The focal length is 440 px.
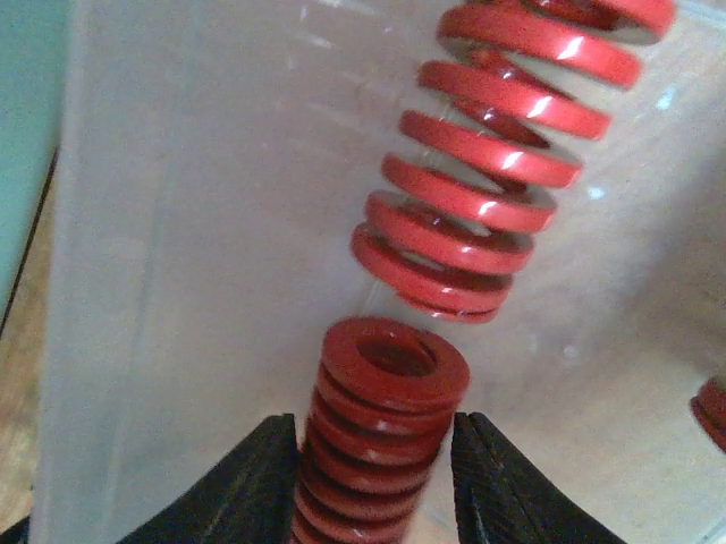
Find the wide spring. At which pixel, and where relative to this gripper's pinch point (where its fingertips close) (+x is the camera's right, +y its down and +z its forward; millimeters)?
(499,170), offset (18, -49, -32)

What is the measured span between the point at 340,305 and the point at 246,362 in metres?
0.040

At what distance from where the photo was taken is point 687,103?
74mm

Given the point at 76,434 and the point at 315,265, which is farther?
the point at 76,434

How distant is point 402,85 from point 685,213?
0.059 metres

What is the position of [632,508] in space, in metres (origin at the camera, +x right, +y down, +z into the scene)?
(0.058, 0.051, 0.097)

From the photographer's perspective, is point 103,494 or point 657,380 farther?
point 103,494

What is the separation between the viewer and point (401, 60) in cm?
9.2

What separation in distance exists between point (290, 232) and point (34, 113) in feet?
0.254

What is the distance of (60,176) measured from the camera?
0.472 ft

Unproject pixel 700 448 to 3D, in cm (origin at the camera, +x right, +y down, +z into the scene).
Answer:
(6.6, 3.4, 8.8)

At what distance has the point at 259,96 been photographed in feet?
0.352

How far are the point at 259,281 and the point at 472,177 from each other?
0.215 ft

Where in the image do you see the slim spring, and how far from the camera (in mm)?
[391,379], 80 mm

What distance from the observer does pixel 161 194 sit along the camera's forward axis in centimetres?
12.9

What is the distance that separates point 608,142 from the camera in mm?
80

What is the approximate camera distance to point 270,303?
123mm

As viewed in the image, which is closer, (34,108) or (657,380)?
(657,380)

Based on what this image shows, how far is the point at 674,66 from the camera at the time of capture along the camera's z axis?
0.241ft
